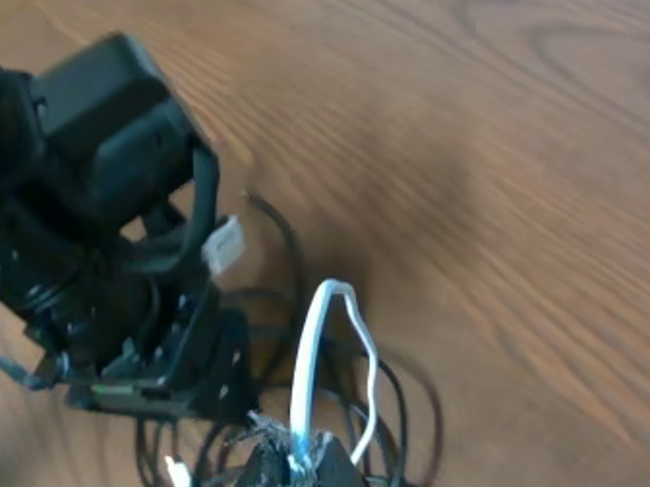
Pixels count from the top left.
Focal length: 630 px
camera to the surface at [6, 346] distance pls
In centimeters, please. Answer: Close to 50.2 cm.
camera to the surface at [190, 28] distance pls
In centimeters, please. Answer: Close to 69.1 cm.
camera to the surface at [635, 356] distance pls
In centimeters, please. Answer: Close to 38.1 cm.
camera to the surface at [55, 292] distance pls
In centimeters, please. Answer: Close to 26.4 cm.
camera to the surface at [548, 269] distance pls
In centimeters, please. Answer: Close to 42.7 cm.
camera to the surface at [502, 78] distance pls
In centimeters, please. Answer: Close to 53.2 cm.
